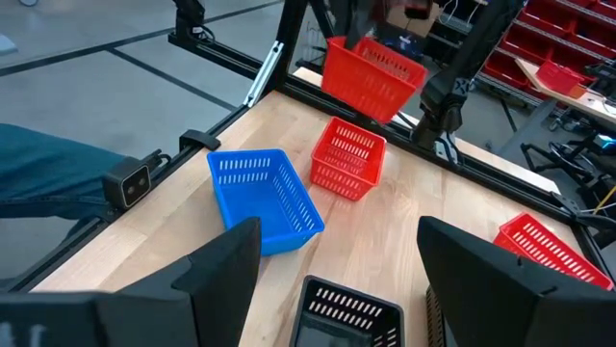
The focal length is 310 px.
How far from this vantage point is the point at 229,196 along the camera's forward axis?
0.438 meters

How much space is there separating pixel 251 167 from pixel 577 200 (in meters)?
3.157

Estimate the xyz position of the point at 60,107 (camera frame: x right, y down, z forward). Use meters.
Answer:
(-1.207, -0.330, 1.493)

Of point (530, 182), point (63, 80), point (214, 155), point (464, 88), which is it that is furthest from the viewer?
point (63, 80)

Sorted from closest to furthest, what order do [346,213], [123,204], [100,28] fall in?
[123,204] < [346,213] < [100,28]

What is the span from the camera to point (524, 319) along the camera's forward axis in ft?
0.198

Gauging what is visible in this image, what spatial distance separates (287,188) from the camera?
44.4 cm

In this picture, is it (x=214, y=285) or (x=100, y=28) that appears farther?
(x=100, y=28)

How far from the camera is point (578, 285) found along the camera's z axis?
0.199ft

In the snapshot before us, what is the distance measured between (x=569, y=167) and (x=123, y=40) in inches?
147.62

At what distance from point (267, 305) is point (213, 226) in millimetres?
121

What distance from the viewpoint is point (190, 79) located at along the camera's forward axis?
79.53 inches

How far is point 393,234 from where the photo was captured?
0.484 metres

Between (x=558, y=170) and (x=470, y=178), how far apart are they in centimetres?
296.9

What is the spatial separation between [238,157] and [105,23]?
2.516m

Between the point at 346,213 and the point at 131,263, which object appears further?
the point at 346,213

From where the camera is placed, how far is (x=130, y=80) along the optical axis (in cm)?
182.3

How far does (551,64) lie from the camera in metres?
1.990

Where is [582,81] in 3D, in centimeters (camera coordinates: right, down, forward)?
(169.0, -58.5, 191.6)

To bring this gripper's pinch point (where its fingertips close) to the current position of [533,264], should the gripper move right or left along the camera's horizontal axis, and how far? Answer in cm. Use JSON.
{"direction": "right", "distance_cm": 4.0}

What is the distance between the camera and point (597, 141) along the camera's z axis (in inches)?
112.94

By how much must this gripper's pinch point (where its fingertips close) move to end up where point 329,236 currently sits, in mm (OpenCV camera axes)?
(17, 67, 332)

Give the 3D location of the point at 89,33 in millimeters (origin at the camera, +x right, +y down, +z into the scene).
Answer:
(-1479, -954, 2069)

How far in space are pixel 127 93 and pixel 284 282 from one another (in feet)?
5.850

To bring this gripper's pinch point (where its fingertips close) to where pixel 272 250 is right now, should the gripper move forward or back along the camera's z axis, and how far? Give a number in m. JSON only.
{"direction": "forward", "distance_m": 0.263}

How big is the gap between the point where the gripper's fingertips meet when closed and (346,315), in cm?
27.1

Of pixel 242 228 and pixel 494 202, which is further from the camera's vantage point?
pixel 494 202
